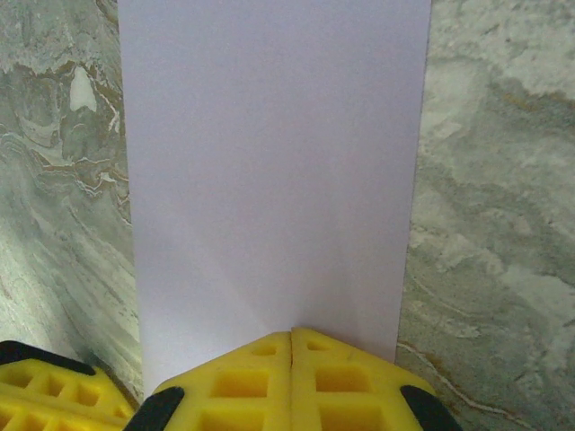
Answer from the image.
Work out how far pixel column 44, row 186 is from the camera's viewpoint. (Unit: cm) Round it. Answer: Roughly 17 cm.
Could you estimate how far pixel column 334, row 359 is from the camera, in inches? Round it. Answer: Roughly 3 in.
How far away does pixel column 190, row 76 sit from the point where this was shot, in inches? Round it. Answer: Roughly 4 in.
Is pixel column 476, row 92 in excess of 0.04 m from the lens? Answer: Yes.
